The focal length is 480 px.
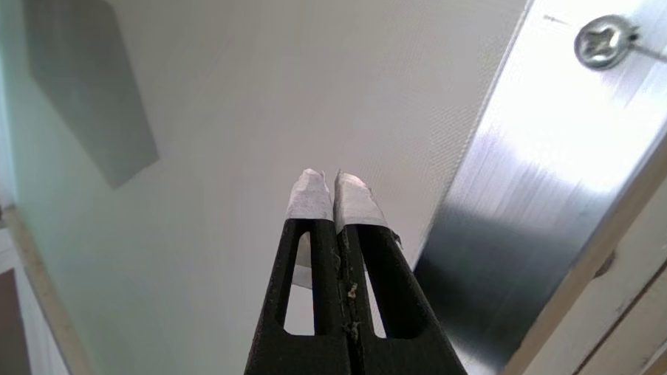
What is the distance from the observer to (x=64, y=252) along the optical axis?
50.6cm

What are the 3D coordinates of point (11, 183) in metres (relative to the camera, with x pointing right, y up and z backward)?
(-0.420, 0.006, -0.585)

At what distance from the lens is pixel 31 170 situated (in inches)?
20.60

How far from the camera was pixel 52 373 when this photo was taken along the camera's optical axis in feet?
2.69

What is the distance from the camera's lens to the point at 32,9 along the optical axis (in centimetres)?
41.5

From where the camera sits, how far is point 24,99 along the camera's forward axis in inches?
19.14

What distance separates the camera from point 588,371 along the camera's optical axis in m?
0.44

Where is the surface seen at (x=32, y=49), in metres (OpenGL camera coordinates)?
(-0.289, 0.133, -0.437)

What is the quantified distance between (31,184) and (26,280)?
226 mm

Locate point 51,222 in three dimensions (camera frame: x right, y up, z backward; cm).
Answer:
(-32.3, -4.0, -51.6)

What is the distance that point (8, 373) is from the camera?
2.370ft

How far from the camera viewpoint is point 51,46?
0.41 meters

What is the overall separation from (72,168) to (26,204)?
0.611ft

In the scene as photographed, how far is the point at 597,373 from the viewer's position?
0.43 meters
